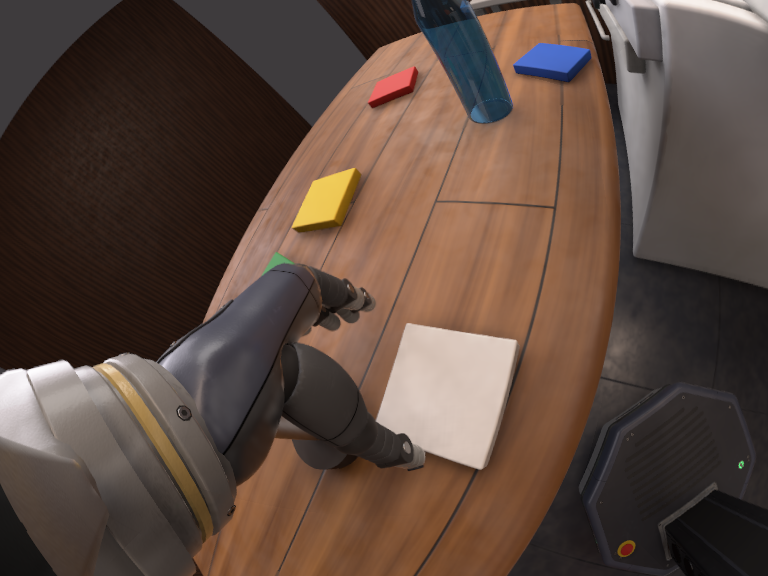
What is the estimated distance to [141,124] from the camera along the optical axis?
5.143ft

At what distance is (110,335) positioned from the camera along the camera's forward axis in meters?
1.693

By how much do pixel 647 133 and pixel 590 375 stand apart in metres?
0.837

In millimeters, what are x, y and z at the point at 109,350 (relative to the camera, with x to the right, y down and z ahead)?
(-2396, 545, 1687)

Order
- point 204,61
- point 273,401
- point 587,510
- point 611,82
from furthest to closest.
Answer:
point 204,61 > point 611,82 > point 587,510 > point 273,401

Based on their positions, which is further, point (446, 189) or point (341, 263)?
point (341, 263)

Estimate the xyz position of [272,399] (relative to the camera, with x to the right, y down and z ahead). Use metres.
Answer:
(-0.032, 0.032, 0.076)

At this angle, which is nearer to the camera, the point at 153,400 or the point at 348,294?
the point at 153,400

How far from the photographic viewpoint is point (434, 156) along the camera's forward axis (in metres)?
0.314

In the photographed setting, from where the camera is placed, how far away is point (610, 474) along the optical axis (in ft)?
1.411

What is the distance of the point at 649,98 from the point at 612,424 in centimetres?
85.0

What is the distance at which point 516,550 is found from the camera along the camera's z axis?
123mm

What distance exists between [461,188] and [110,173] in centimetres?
273.4

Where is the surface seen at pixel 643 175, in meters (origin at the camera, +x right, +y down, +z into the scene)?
(0.806, -0.349, 0.597)

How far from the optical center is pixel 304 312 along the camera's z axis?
115mm

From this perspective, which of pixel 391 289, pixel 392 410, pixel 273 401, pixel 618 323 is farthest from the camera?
pixel 618 323

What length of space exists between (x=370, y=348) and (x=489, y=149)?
0.783 ft

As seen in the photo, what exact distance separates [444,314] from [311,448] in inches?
6.39

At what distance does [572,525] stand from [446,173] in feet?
3.439

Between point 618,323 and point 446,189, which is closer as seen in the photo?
point 446,189

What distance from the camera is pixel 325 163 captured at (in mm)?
457

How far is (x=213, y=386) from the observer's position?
6.4cm

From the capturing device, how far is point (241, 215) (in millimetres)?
2552
